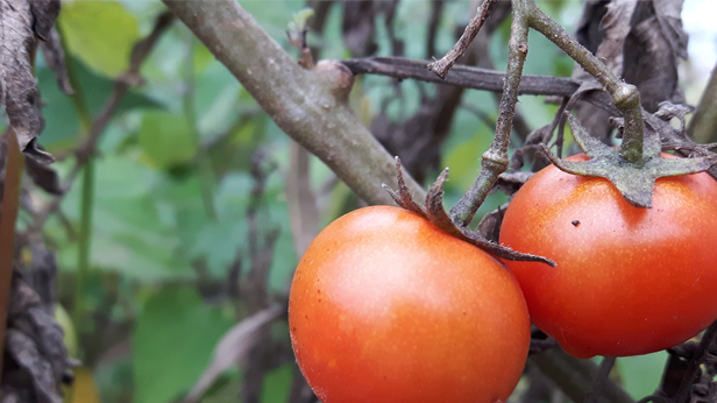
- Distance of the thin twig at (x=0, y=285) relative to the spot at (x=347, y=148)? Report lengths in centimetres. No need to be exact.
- roughly 12 cm
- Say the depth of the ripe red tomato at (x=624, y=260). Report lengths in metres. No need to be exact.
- roughly 0.16 m
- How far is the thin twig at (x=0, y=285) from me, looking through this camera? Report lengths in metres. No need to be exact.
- roughly 0.24 m
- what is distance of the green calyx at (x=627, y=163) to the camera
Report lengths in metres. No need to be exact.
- roughly 0.17 m
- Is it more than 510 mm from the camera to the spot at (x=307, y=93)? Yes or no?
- no
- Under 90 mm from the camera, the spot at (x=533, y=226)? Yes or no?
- no
